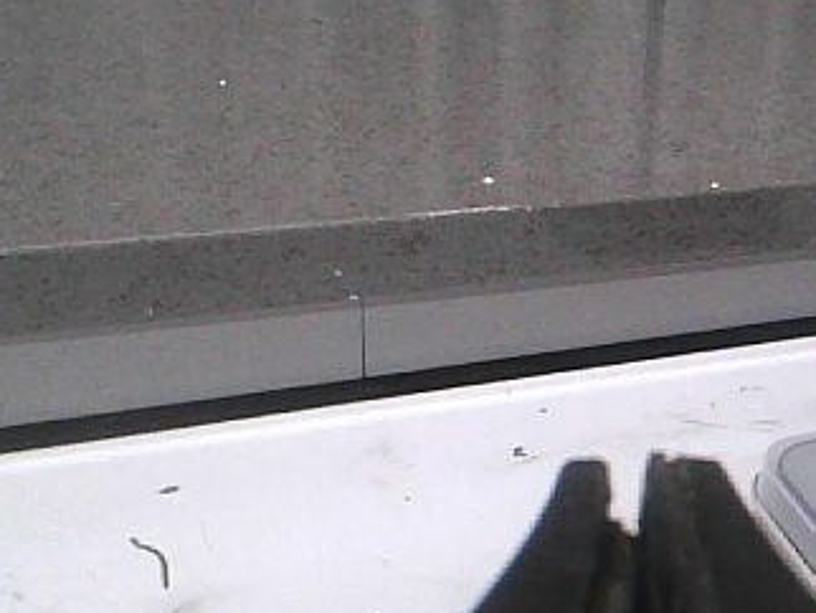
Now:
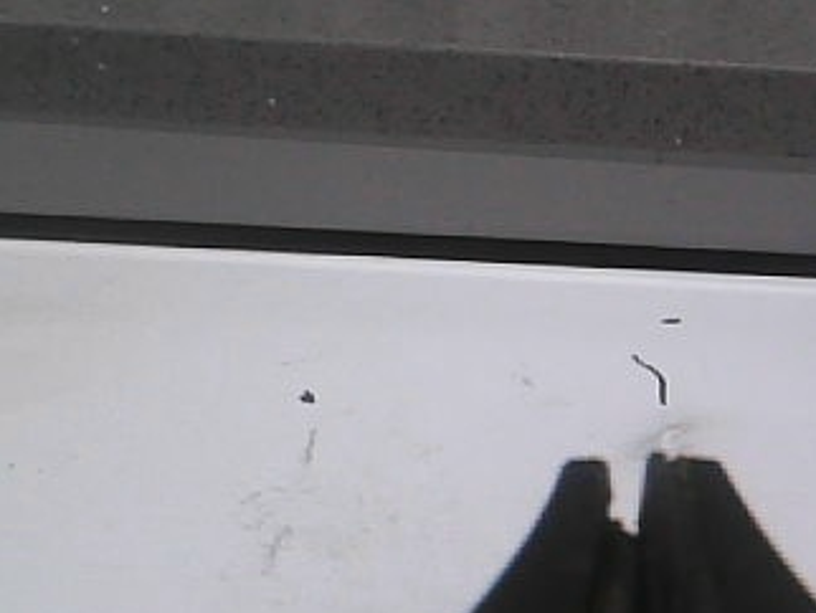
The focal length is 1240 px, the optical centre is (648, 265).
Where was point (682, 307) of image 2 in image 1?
[179, 472]
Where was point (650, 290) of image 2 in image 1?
[145, 458]
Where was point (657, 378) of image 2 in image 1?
[158, 559]
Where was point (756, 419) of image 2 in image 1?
[261, 581]
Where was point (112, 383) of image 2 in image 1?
out of view
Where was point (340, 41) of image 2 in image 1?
out of view
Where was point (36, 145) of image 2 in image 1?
out of view
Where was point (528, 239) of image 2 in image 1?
[5, 427]
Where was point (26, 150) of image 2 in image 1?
out of view
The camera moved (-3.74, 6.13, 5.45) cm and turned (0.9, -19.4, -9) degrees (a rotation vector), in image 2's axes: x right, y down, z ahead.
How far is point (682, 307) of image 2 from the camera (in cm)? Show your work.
Match in image 1: (179, 472)
Lens distortion: small
With the camera's turn undone = (179, 472) rotated by (-0.9, 19.4, 9) degrees = (592, 438)
Disparity in y = 438 − 307 = 131 px
Pixels from centre = 438 − 265 = 173 px
Depth = (focal length × move down − pixels from centre × move ahead) ÷ disparity = (1240 × 6.13 − 173 × 5.45) ÷ 131 = (7601.2 − 942.85) ÷ 131 = 6658.35 ÷ 131 = 50.8 cm
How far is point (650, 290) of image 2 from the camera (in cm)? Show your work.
Match in image 1: (145, 458)
Lens distortion: small
With the camera's turn undone = (145, 458) rotated by (-0.9, 19.4, 9) degrees = (565, 419)
Disparity in y = 419 − 290 = 129 px
Pixels from centre = 419 − 265 = 154 px
Depth = (focal length × move down − pixels from centre × move ahead) ÷ disparity = (1240 × 6.13 − 154 × 5.45) ÷ 129 = (7601.2 − 839.3) ÷ 129 = 6761.9 ÷ 129 = 52.4 cm
